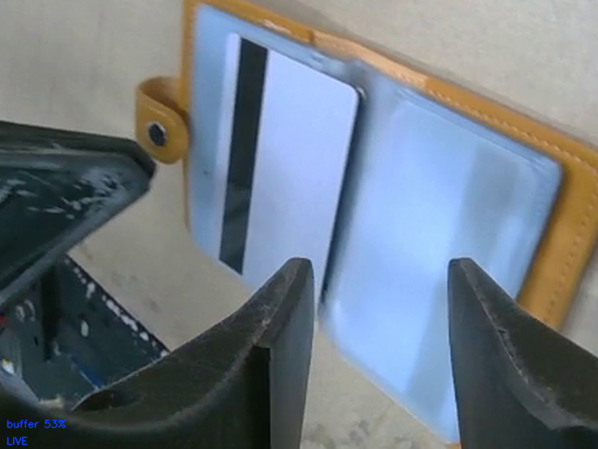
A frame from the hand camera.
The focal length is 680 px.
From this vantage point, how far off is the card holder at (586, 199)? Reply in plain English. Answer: 15.1 centimetres from the camera.
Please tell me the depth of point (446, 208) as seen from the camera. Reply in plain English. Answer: Around 17.7 centimetres.
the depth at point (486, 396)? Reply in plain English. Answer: Its depth is about 9.2 centimetres.
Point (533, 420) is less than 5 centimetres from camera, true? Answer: no
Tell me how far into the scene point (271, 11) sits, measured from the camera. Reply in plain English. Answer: About 21.9 centimetres from the camera.
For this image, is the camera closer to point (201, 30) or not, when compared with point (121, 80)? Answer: yes
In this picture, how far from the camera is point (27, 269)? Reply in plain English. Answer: I'd say 20.5 centimetres.
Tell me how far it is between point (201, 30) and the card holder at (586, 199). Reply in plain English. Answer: Best guess: 14.1 centimetres.
